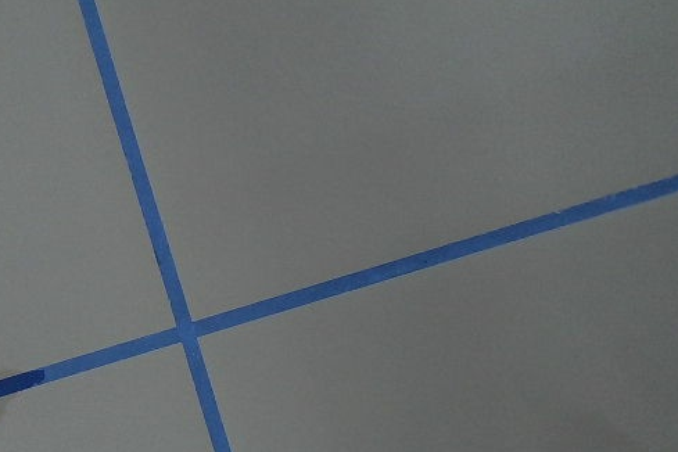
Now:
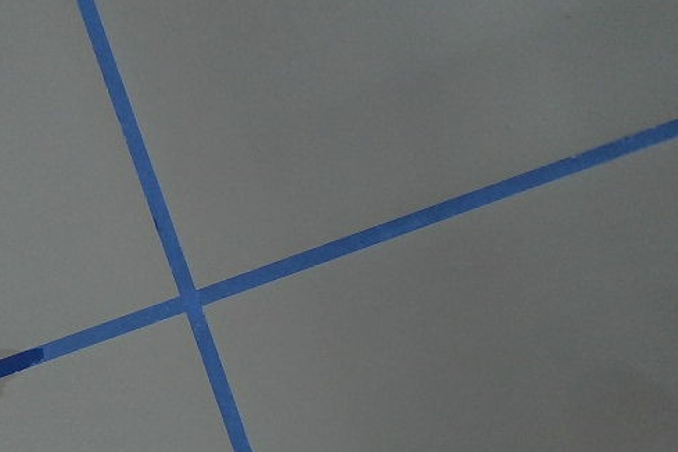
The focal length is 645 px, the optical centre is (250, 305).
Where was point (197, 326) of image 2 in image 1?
[192, 356]
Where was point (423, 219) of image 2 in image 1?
[411, 265]
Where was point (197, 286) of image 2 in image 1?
[193, 318]
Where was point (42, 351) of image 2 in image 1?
[43, 373]
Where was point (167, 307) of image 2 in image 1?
[164, 336]
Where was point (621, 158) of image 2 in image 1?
[602, 216]
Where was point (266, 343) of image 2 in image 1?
[257, 375]
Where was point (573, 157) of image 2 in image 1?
[556, 212]
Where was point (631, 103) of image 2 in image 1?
[615, 163]
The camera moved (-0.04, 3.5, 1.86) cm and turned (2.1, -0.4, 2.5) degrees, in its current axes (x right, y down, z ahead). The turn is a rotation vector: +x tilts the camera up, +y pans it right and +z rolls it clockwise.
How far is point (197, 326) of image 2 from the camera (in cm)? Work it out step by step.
Same point in image 1: (192, 356)
Lens distortion: small
With the camera's turn undone = (192, 356) rotated by (-2.1, 0.4, -2.5) degrees = (199, 382)
Disparity in y = 382 - 326 = 56 px
Pixels from centre = 382 - 305 = 77 px
Depth = (focal length * move down - pixels from centre * move ahead) / disparity = (645 * 3.5 - 77 * 1.86) / 56 = (2257.5 - 143.22) / 56 = 2114.28 / 56 = 37.8 cm
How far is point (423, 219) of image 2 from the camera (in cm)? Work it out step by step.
Same point in image 1: (411, 265)
Lens distortion: small
With the camera's turn undone = (411, 265) rotated by (-2.1, 0.4, -2.5) degrees = (414, 282)
Disparity in y = 282 - 219 = 63 px
Pixels from centre = 282 - 305 = -23 px
Depth = (focal length * move down - pixels from centre * move ahead) / disparity = (645 * 3.5 - (-23) * 1.86) / 63 = (2257.5 - (-42.78)) / 63 = 2300.28 / 63 = 36.5 cm
